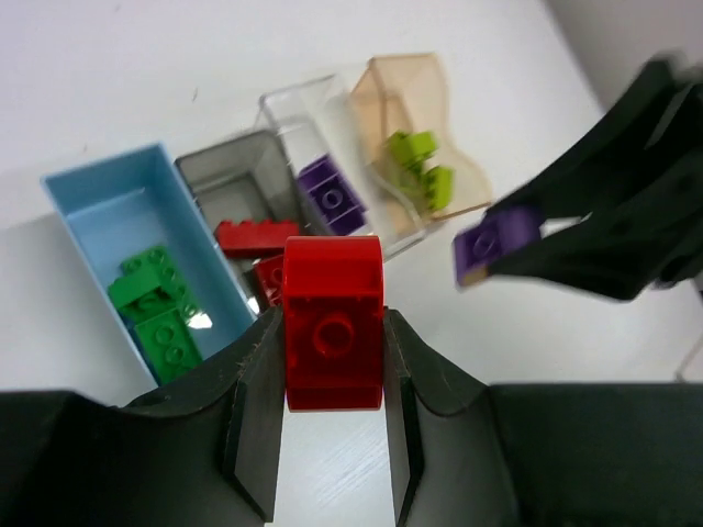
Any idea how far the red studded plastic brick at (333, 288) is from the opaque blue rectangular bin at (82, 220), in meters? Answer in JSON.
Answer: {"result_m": 0.268}
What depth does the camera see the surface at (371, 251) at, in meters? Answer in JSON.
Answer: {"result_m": 0.137}
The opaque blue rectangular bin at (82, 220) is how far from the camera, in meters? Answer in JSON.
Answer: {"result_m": 0.314}
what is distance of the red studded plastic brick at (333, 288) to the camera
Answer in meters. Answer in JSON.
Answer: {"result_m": 0.134}
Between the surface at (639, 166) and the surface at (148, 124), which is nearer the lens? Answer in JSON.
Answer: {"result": "surface at (639, 166)"}
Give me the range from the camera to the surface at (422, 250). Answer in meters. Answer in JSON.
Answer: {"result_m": 0.443}
